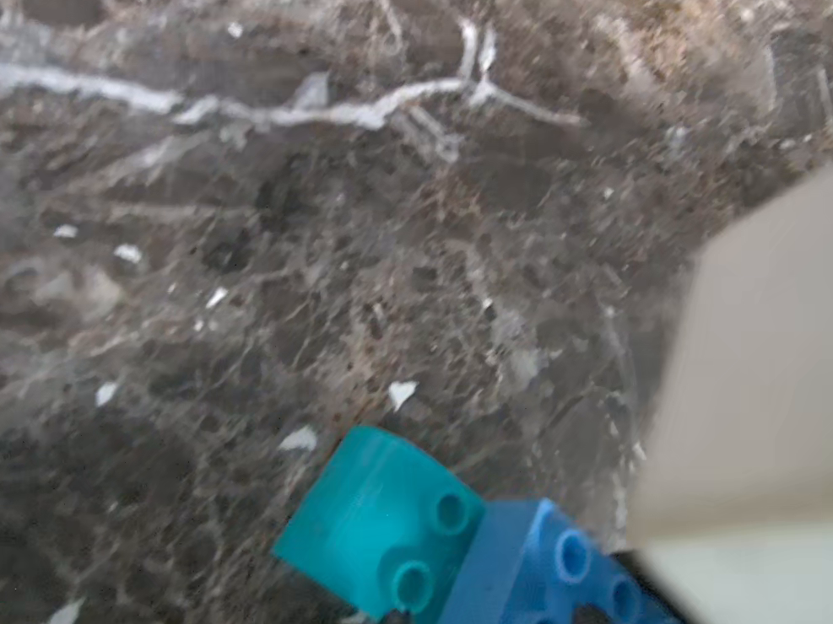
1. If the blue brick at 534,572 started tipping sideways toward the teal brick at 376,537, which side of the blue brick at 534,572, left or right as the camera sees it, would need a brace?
left
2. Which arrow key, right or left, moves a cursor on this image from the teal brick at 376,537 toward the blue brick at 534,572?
right
